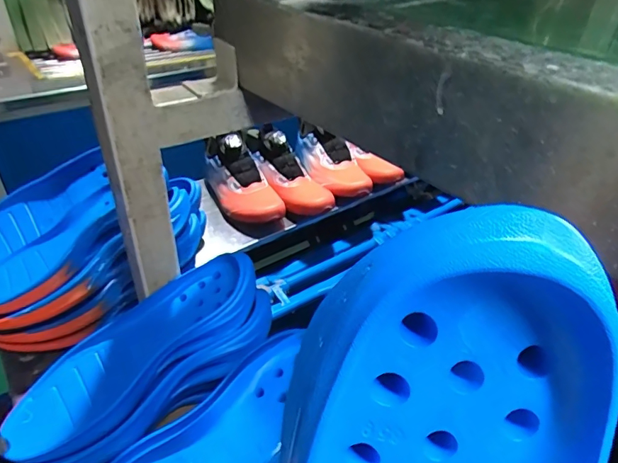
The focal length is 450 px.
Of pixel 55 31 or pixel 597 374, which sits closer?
pixel 597 374

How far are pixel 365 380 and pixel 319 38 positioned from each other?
0.826ft

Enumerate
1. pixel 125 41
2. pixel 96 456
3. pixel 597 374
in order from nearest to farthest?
pixel 597 374 < pixel 125 41 < pixel 96 456

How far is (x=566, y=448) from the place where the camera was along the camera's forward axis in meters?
0.115

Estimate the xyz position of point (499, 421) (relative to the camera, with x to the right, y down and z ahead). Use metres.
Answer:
(0.052, 0.052, 0.121)

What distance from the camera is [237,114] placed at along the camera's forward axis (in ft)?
1.361

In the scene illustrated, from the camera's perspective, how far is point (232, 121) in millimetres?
414

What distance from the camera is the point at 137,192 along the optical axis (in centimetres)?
40.1

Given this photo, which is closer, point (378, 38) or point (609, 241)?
point (609, 241)

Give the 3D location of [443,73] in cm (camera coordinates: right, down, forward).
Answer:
(7.1, -8.4, 23.6)

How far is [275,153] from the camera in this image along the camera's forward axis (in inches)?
30.83

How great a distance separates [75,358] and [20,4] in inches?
77.41

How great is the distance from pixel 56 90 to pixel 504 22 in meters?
1.246

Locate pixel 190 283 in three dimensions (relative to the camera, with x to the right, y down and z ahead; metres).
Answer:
(-0.123, 0.054, 0.467)

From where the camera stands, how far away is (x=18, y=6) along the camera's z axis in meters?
1.811

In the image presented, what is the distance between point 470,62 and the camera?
221 millimetres

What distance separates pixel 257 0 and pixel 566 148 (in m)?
0.247

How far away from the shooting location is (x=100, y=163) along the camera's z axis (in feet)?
1.996

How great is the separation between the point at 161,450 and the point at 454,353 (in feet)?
1.051

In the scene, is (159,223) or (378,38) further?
(159,223)

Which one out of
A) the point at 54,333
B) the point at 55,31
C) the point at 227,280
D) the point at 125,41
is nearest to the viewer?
the point at 125,41

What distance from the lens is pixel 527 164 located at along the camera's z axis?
22.0 centimetres

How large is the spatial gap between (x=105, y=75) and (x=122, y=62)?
0.053 ft
